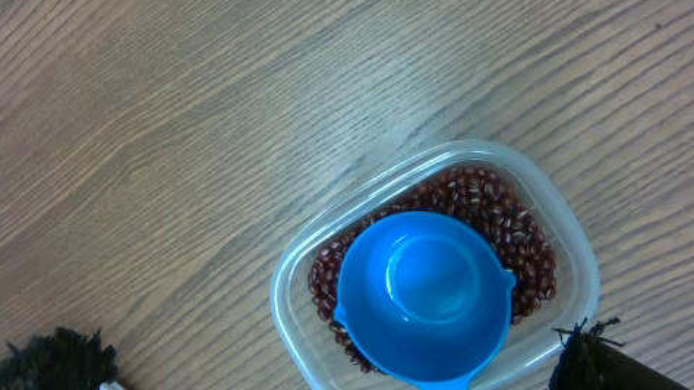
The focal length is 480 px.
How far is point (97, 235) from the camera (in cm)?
35.9
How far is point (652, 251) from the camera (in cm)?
28.6
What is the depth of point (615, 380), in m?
0.077
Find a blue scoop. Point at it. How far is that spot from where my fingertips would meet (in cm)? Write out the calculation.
Where the fingertips would meet: pixel (330, 357), depth ≈ 9.5 cm
Blue scoop: pixel (425, 279), depth ≈ 27.2 cm
Ahead = object depth − fingertip depth = 27.2 − 9.5 = 17.7 cm
Right of the fingertips ≈ 5.4 cm
Down from the fingertips ≈ 2.1 cm
Distance = √(ahead² + right² + down²) = √(17.7² + 5.4² + 2.1²) = 18.6 cm
